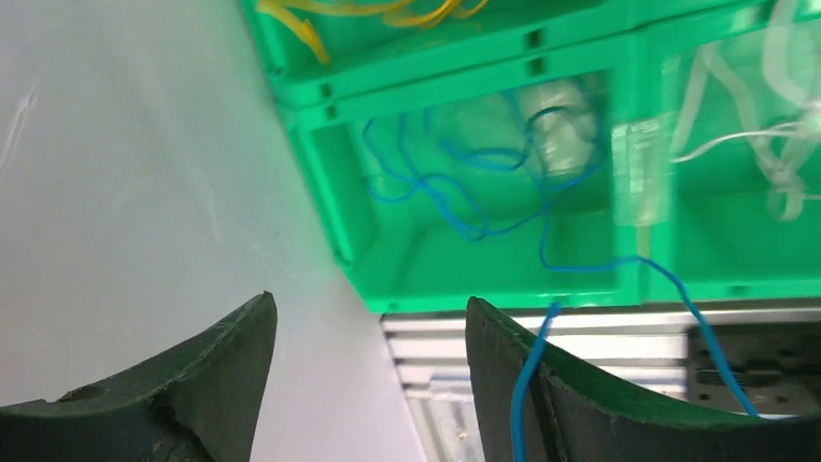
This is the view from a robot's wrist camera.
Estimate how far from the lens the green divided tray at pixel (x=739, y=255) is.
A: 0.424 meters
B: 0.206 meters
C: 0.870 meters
B
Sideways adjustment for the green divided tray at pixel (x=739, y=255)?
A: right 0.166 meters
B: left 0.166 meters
A
